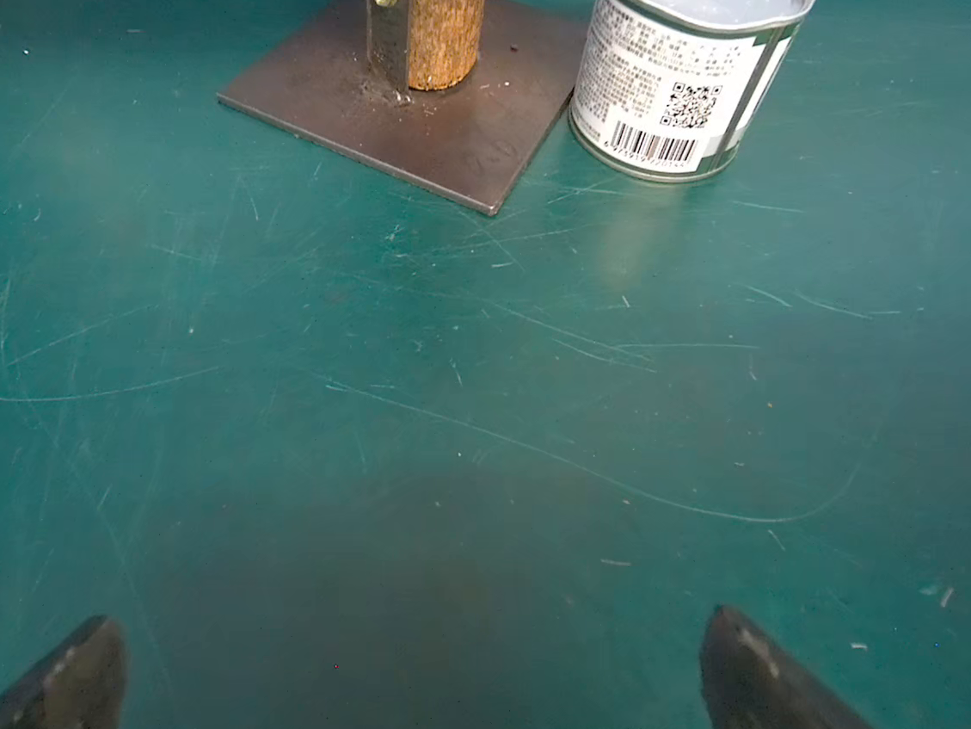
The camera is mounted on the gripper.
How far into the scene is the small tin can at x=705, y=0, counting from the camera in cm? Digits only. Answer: 19.4
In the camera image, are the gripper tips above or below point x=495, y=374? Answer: below
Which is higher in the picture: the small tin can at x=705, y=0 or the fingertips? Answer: the small tin can at x=705, y=0
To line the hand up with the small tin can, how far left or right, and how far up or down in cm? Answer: right by 9.9 / up by 8.2
